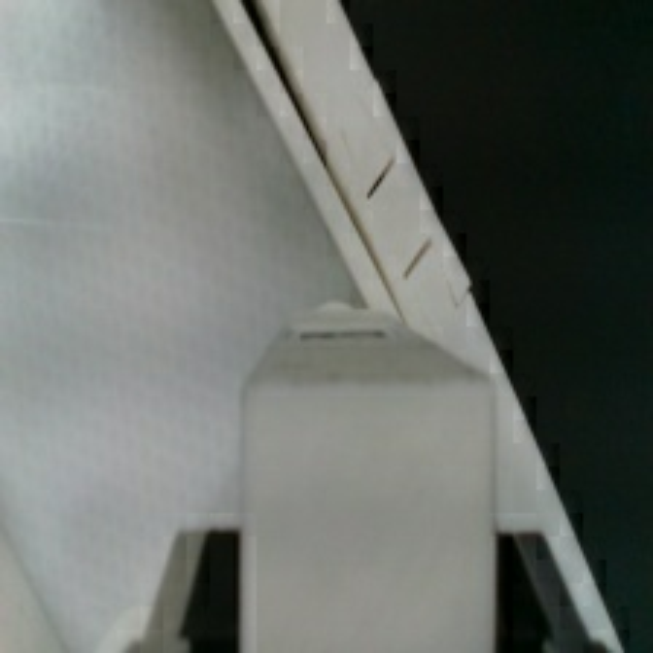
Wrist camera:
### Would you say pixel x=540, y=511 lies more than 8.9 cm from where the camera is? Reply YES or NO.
YES

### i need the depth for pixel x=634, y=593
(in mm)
187 mm

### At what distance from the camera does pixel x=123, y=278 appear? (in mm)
178 mm

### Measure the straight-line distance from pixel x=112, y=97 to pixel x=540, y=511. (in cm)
17.7 cm

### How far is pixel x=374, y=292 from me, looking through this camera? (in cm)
15.6 cm

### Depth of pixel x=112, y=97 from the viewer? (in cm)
17.7 cm

